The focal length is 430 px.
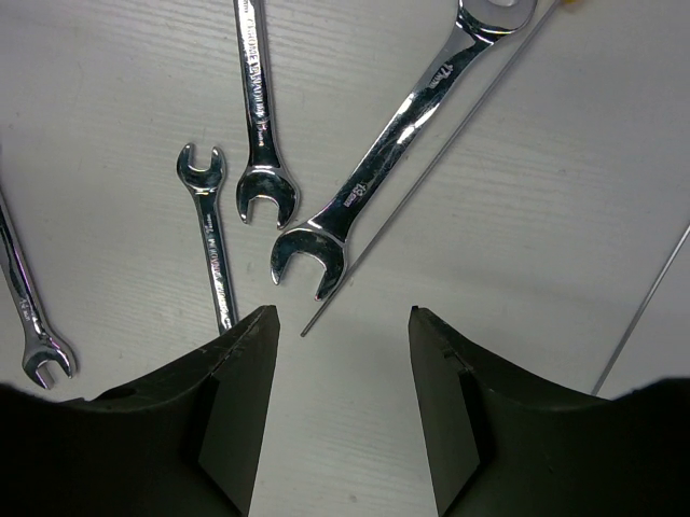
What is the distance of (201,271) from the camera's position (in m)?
0.22

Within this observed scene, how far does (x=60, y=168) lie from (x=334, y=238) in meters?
0.15

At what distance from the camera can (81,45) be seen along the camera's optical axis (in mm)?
206

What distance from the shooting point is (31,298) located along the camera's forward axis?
0.23 metres

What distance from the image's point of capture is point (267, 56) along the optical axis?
0.20 m

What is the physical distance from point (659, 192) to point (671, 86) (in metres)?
0.05

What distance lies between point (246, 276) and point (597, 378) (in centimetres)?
19.1

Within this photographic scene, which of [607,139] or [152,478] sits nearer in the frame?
[152,478]

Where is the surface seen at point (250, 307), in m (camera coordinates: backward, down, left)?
(-0.226, 0.027, 0.048)

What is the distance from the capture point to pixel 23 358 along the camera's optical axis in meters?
0.24

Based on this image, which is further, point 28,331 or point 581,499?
point 28,331

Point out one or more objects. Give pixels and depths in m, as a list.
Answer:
- thin rod (431, 166): 0.203 m

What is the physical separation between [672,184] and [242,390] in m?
0.21

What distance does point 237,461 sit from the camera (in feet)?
0.32

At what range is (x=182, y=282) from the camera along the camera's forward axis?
22.6 centimetres

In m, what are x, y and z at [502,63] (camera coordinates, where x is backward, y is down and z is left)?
(-0.193, -0.089, -0.074)

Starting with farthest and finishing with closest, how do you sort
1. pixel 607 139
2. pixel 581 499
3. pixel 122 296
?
1. pixel 122 296
2. pixel 607 139
3. pixel 581 499

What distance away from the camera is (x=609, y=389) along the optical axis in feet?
0.72
